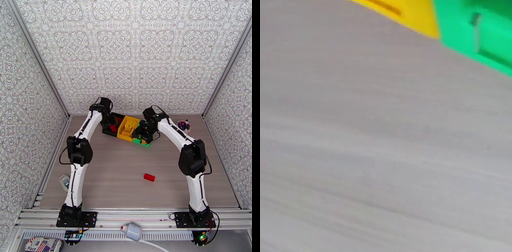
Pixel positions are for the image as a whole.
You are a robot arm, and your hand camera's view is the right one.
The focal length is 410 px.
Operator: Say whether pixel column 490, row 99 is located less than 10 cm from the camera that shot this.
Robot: No.
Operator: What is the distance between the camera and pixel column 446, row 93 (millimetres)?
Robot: 195 mm.
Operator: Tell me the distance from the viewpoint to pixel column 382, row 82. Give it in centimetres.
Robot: 21.2 cm.
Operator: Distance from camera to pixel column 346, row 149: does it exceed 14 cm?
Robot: Yes.
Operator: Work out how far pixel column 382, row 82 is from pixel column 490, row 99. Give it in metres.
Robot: 0.058 m.
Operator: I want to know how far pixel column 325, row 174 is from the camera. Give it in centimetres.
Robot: 25.6 cm.
